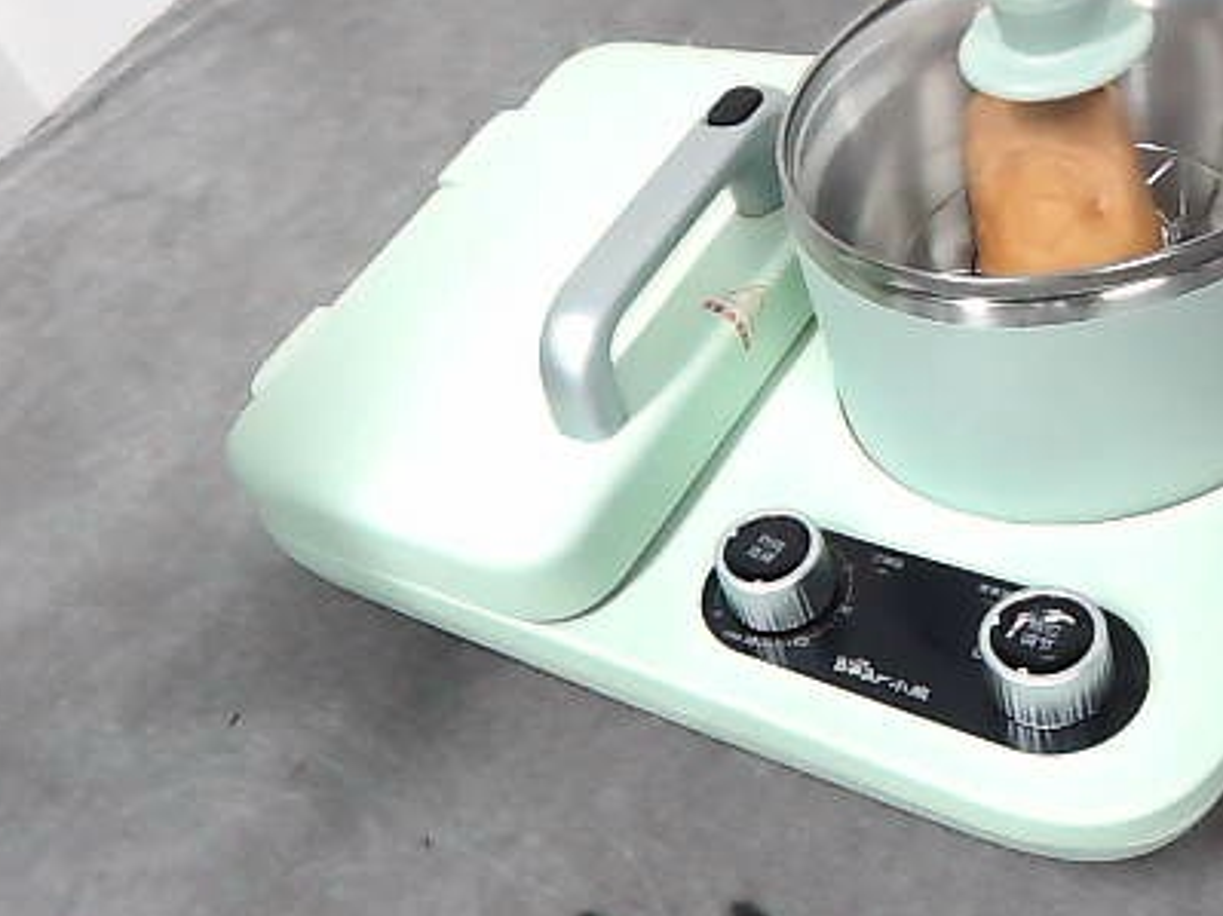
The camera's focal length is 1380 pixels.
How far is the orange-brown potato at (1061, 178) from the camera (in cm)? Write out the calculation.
Actual size ≈ 4.5 cm
Edge pixels: (970, 188), (1141, 171)
Size in the image = √((1141 - 970)² + (188 - 171)²) = 172 px
Depth = focal length × actual size / size in the image = 1380 × 4.5 / 172 = 36.1 cm
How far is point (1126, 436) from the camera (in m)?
0.38
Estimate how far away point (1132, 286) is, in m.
0.34
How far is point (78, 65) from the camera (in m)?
1.46
